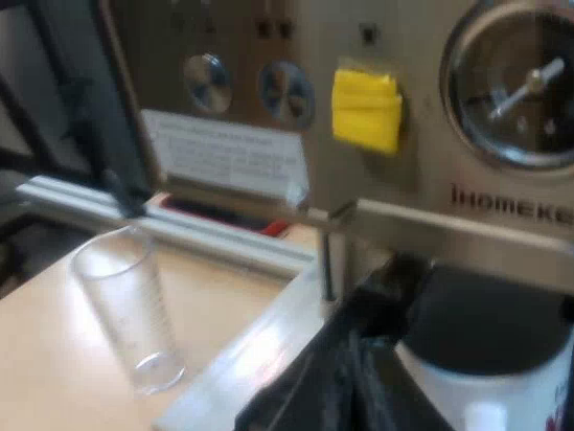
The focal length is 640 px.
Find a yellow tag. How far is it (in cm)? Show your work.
Position in the image: (367, 108)
Edges: (359, 147), (375, 70)
Apparent span = √((375 - 359)² + (147 - 70)²) = 79 px
Real span ≈ 2.1 cm
Depth = focal length · real span / apparent span = 640 · 2.1 / 79 = 17.0 cm
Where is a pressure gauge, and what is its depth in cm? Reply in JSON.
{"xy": [533, 84], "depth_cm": 15.0}
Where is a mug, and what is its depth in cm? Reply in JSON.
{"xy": [491, 408], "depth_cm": 25.4}
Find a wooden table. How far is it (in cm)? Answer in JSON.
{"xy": [63, 418], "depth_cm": 47.3}
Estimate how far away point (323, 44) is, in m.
0.170
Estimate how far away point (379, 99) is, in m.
0.168
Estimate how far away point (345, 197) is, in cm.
19.7
